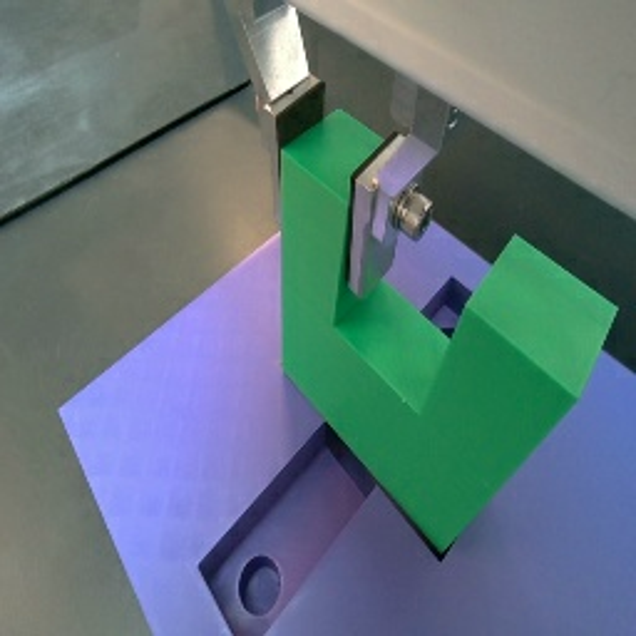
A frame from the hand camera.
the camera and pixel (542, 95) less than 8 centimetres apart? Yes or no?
Yes
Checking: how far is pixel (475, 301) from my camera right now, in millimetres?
Estimated at 102 millimetres.
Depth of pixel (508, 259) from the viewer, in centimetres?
Close to 10.9 centimetres.
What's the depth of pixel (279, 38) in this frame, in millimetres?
Its depth is about 121 millimetres.
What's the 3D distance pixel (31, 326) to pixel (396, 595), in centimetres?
About 29.7 centimetres apart.
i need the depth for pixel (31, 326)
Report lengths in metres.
I'd estimate 0.295 metres.
